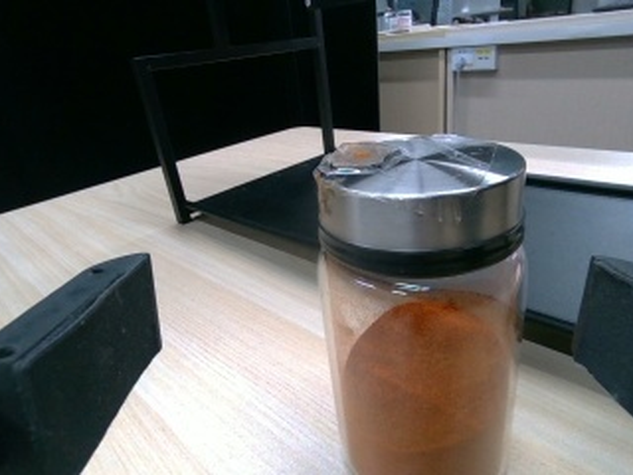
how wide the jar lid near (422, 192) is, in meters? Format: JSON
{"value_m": 0.056}
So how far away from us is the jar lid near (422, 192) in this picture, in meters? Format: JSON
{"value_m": 0.108}
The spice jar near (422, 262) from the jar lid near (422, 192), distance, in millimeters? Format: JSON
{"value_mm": 19}
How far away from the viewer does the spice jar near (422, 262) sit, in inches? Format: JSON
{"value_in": 4.5}
